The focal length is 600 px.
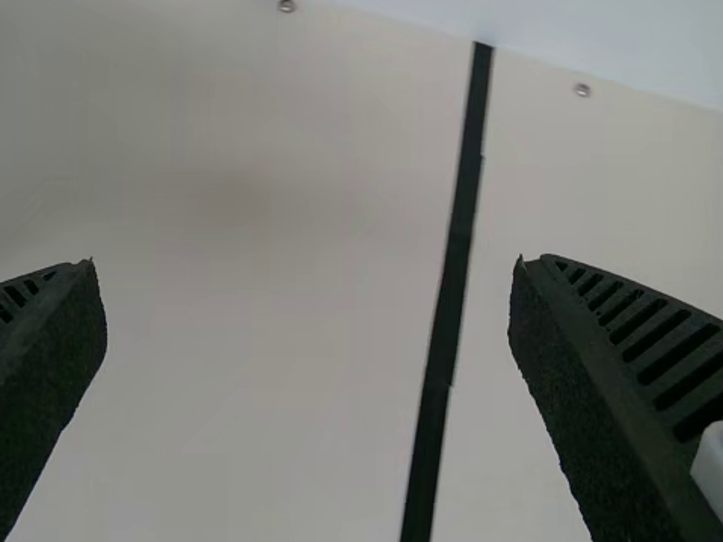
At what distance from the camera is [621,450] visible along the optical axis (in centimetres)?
7.3

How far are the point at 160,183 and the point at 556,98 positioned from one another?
0.321 meters

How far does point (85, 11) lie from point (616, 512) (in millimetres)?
490

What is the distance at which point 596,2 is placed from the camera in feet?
1.441

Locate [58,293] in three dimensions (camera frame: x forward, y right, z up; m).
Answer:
(0.099, -0.051, -0.004)

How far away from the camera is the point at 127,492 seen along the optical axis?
32.1cm

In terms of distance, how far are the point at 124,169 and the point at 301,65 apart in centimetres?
15.6

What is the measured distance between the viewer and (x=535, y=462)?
0.368m

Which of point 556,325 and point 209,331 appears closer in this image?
point 556,325

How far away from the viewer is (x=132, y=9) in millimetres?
443

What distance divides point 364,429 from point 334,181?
6.65 inches

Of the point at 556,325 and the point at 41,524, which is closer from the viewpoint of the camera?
the point at 556,325

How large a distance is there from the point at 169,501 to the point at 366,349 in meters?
0.140

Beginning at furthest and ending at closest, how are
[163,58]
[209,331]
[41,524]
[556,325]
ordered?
[163,58]
[209,331]
[41,524]
[556,325]

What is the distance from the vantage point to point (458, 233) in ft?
1.374

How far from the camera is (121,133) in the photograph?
1.317ft

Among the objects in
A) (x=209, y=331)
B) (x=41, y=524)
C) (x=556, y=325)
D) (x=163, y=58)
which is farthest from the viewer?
(x=163, y=58)

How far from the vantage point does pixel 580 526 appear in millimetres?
359

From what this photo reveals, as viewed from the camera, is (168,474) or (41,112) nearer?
(168,474)

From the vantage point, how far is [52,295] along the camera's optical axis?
9.8 centimetres

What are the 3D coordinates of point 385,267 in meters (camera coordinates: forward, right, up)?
(0.399, 0.016, 0.002)

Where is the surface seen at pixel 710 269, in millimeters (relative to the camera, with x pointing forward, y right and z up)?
(447, 261, 1)

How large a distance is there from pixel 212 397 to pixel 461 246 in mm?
193
